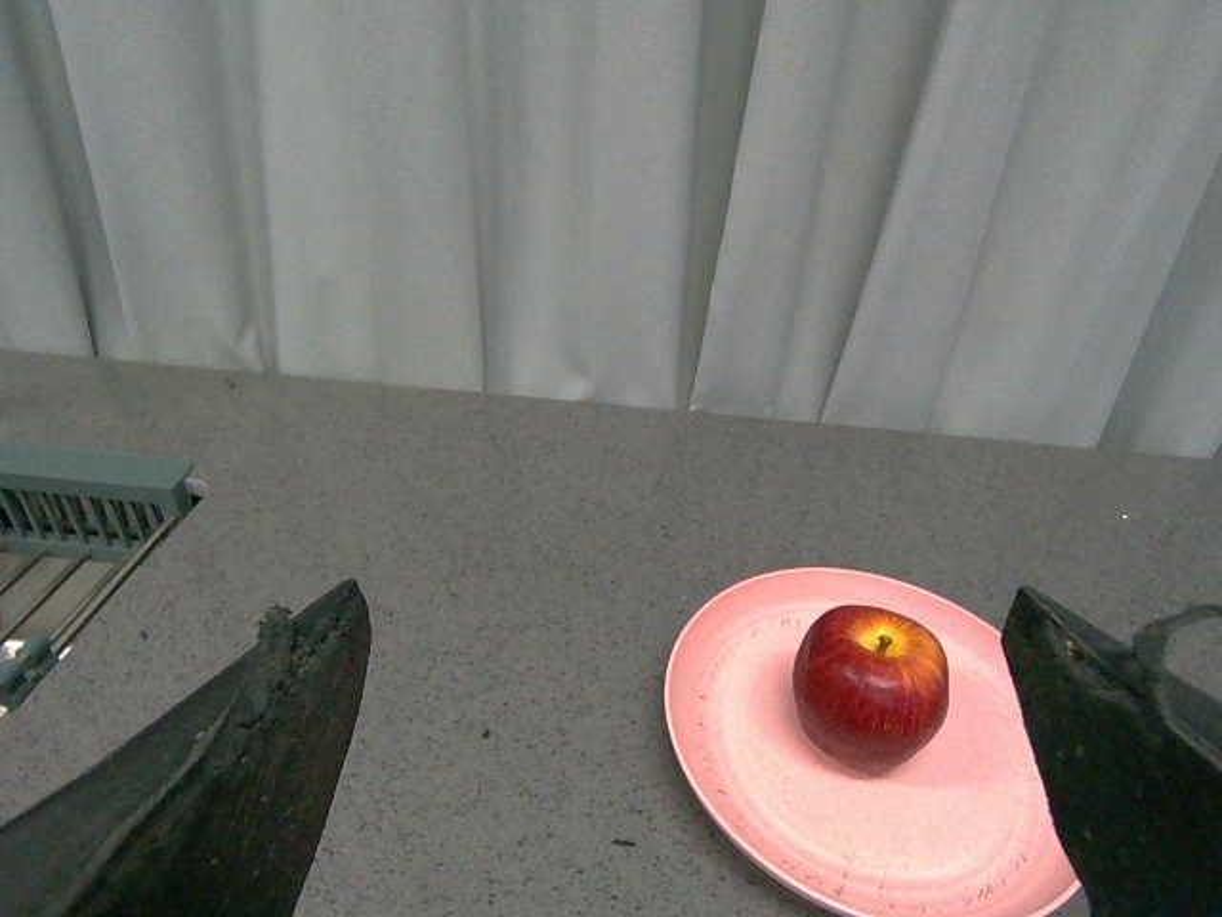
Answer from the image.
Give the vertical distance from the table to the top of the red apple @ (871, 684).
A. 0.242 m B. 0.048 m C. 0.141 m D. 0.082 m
D
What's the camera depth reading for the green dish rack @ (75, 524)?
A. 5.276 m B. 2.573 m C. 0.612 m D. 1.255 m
C
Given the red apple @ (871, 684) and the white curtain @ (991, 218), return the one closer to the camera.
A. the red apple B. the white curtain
A
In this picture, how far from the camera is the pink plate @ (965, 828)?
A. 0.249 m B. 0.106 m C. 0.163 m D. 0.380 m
D
